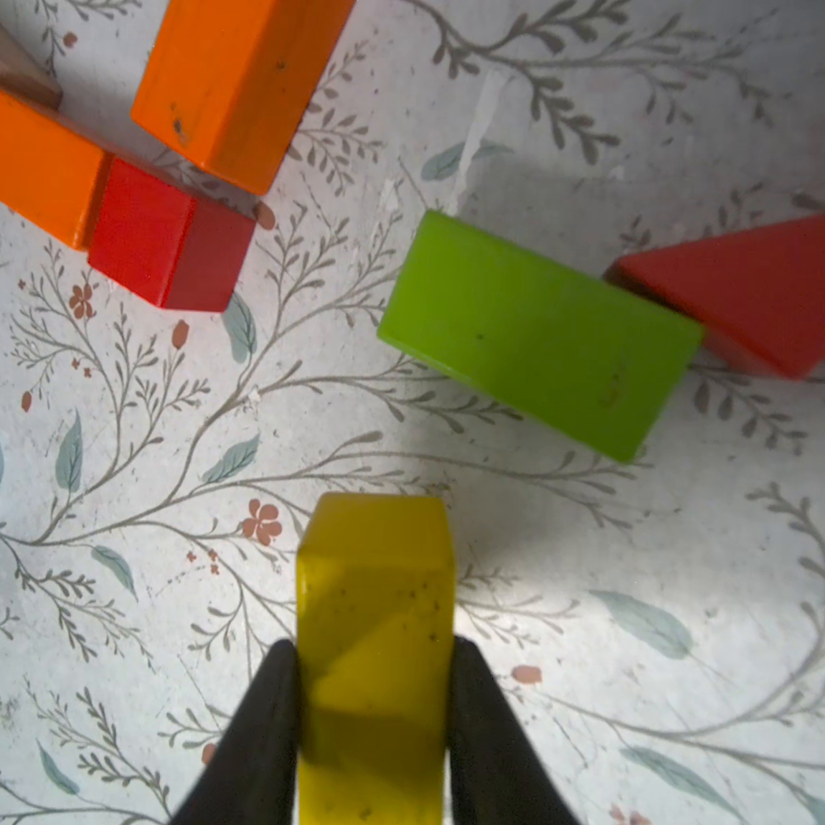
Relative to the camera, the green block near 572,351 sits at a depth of 99mm.
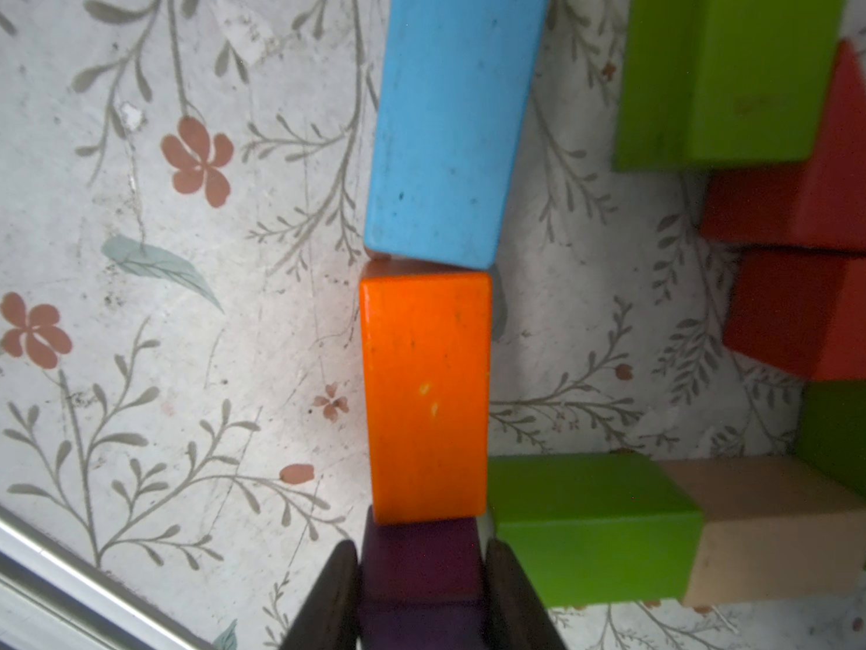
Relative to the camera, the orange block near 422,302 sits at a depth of 85mm.
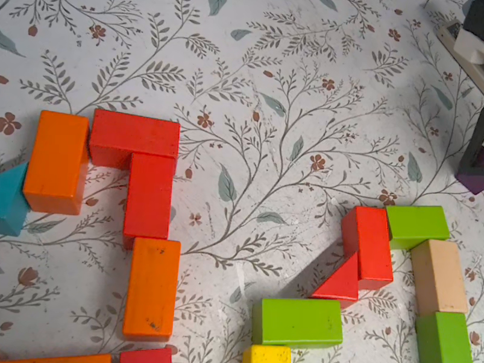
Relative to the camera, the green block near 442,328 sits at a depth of 326mm.
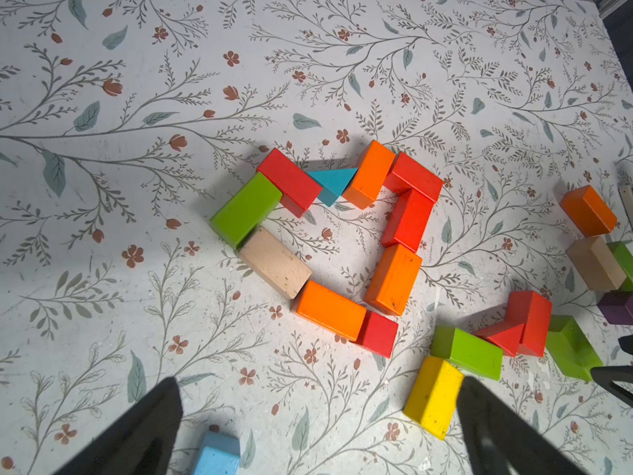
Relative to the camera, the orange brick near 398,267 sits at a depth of 274mm.
